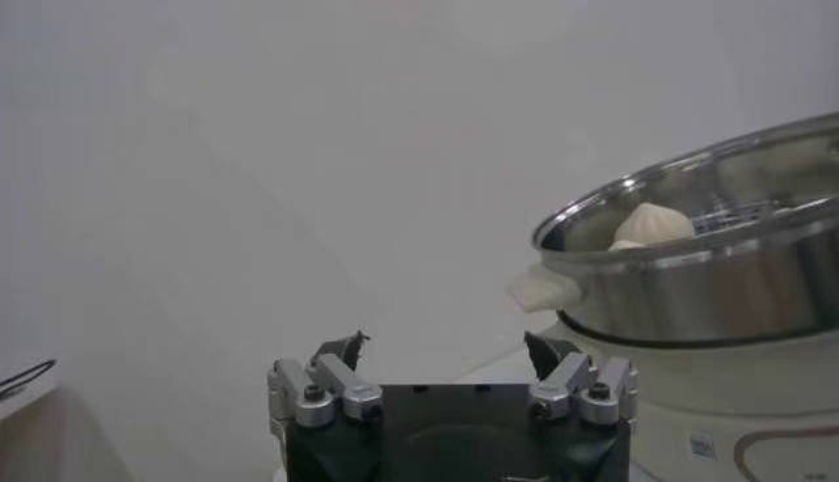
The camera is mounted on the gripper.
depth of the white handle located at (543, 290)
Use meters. Close to 0.350 meters.
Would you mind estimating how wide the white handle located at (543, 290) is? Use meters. 0.043 meters, roughly.
